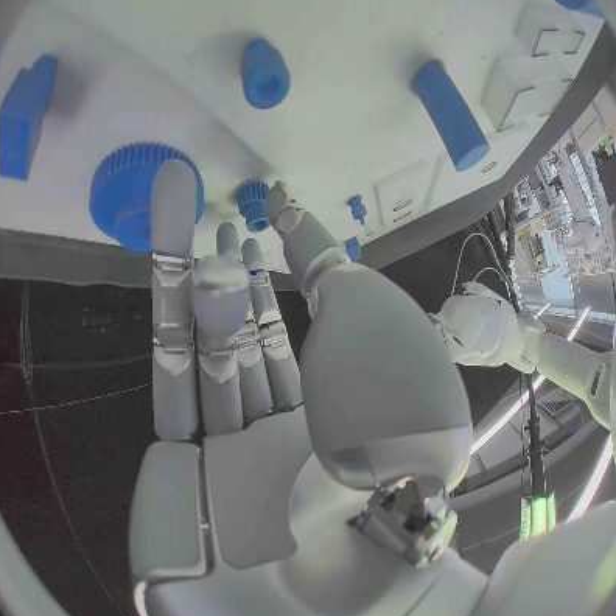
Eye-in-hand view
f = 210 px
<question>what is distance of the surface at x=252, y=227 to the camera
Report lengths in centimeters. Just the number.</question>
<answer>12.3</answer>
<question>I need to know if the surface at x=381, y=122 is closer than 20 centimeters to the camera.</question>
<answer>Yes</answer>
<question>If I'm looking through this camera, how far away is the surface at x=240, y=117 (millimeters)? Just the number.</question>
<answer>63</answer>
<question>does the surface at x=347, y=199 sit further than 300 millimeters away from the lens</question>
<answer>No</answer>
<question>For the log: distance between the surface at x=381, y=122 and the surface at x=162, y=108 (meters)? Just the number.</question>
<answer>0.102</answer>
